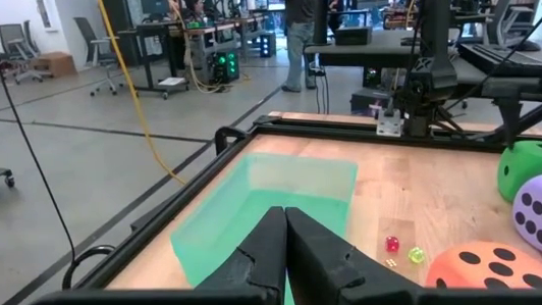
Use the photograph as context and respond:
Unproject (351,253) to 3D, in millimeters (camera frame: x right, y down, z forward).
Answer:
(18, 22, 73)

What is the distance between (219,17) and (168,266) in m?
4.805

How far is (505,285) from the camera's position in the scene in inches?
10.65

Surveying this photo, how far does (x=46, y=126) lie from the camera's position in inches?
134.85

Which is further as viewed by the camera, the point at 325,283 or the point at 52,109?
the point at 52,109

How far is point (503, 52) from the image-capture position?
1104 mm

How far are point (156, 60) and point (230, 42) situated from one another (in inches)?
54.32

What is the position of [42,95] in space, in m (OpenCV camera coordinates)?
(-3.342, -0.835, 4.629)

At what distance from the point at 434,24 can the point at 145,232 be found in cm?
62.8

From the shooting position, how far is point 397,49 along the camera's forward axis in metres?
1.059

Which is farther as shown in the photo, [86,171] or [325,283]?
[86,171]

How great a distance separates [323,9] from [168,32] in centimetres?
350.6

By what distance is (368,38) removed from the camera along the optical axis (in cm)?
116.0

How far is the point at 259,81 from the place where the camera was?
487.3cm

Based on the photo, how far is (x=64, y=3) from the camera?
16.984 ft

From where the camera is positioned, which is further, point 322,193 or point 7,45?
point 7,45

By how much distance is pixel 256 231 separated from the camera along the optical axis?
3.36 inches

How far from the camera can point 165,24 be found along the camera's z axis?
161.85 inches

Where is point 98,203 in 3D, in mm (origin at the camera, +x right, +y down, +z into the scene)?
(-1108, 327, 2043)

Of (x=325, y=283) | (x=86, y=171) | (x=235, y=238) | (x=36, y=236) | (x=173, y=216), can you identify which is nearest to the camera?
(x=325, y=283)

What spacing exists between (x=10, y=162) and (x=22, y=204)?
0.883 m

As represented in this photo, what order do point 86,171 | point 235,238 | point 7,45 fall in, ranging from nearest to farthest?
1. point 235,238
2. point 86,171
3. point 7,45

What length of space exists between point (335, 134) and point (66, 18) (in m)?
6.080
